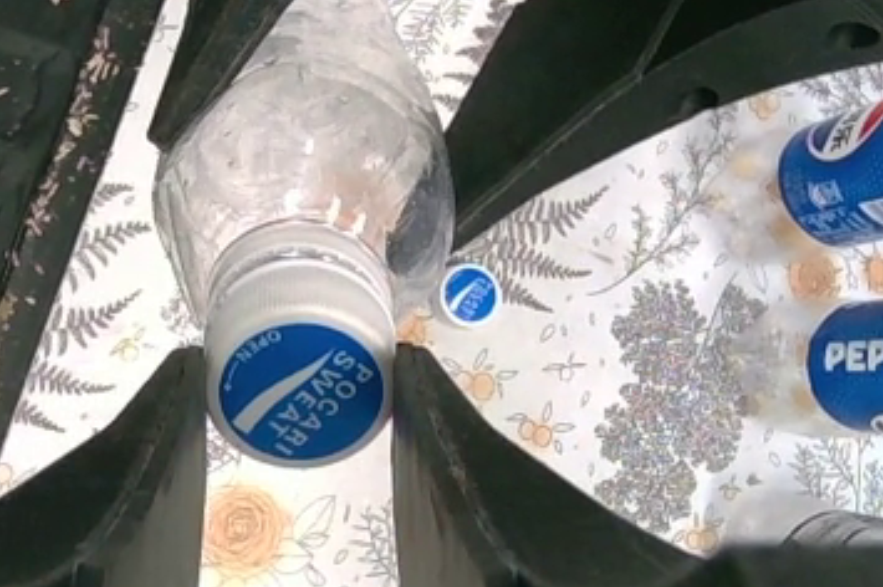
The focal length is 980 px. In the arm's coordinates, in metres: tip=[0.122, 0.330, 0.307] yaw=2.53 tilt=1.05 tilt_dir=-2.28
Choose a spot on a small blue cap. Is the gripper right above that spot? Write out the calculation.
Small blue cap: pixel (471, 294)
Spot straight below the gripper: (305, 367)
Gap right in the picture ≈ 0.122 m
Gap up in the picture ≈ 0.045 m
Picture right, in the arm's axes = (cos(yaw), sin(yaw)) = (cos(2.53), sin(2.53)) = (-0.819, 0.574)
Picture up, in the arm's axes = (-sin(yaw), cos(yaw)) = (-0.574, -0.819)
Move = gap right * picture right + gap up * picture up = 0.122 * (-0.819, 0.574) + 0.045 * (-0.574, -0.819) = (-0.126, 0.033) m
Goal = tip + move = (0.122, 0.330) + (-0.126, 0.033) = (-0.004, 0.363) m
Length of the move = sqrt((-0.126)^2 + 0.033^2) = 0.130 m
Lined up (within 0.02 m)? 0.130 >= 0.02, so no
